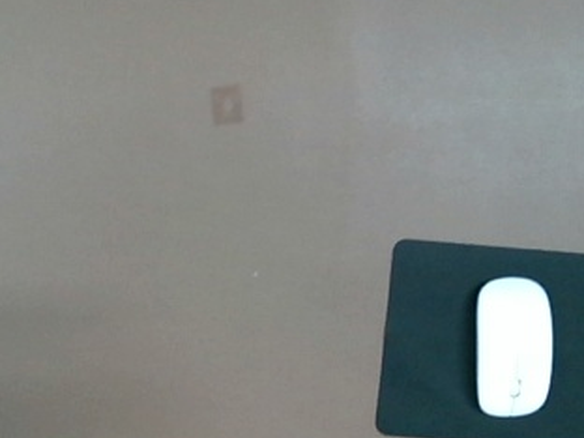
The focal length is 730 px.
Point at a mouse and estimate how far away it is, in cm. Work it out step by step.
Pixel: (513, 319)
Edge pixels: (513, 277), (513, 416)
Size in the image = 416 - 277 = 139 px
True size ≈ 11.1 cm
Distance = focal length × true size / size in the image = 730 × 11.1 / 139 = 58.3 cm
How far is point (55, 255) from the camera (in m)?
0.587
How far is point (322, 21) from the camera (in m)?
0.568
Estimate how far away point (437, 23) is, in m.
0.567
